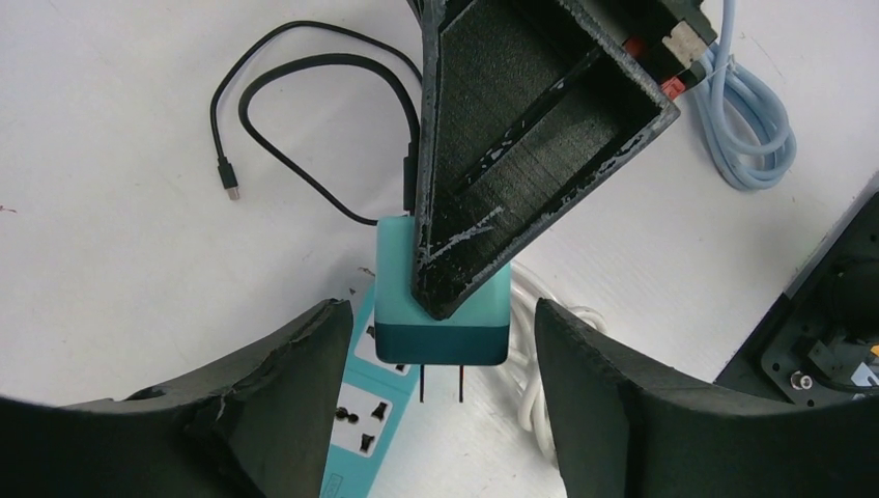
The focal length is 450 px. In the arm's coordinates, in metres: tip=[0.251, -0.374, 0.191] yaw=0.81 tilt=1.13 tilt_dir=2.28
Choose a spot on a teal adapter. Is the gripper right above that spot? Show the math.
Teal adapter: at (465, 339)
Going straight down, the gripper lands at: (441, 309)
Offset right in the picture ~ 0.004 m
Offset up in the picture ~ -0.011 m
Picture right, in the arm's axes = (cos(yaw), sin(yaw)) = (cos(0.81), sin(0.81)) = (0.689, 0.724)
Picture up, in the arm's axes = (-sin(yaw), cos(yaw)) = (-0.724, 0.689)
Move = offset right * picture right + offset up * picture up = 0.004 * (0.689, 0.724) + (-0.011) * (-0.724, 0.689) = (0.011, -0.005) m
Goal = tip + move = (0.251, -0.374) + (0.011, -0.005) = (0.262, -0.379) m
Distance to move = sqrt(0.011**2 + (-0.005)**2) = 0.012 m
Lined up (within 0.02 m)? 0.012 < 0.02, so yes
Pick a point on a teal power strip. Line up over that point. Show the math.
Teal power strip: at (379, 383)
Going straight down, the gripper lands at: (441, 309)
Offset right in the picture ~ -0.010 m
Offset up in the picture ~ -0.029 m
Picture right, in the arm's axes = (cos(yaw), sin(yaw)) = (cos(0.81), sin(0.81)) = (0.689, 0.724)
Picture up, in the arm's axes = (-sin(yaw), cos(yaw)) = (-0.724, 0.689)
Move = offset right * picture right + offset up * picture up = -0.010 * (0.689, 0.724) + (-0.029) * (-0.724, 0.689) = (0.014, -0.027) m
Goal = tip + move = (0.251, -0.374) + (0.014, -0.027) = (0.265, -0.401) m
Distance to move = sqrt(0.014**2 + (-0.027)**2) = 0.030 m
Lined up before moving (within 0.02 m)? 0.030 >= 0.02, so no
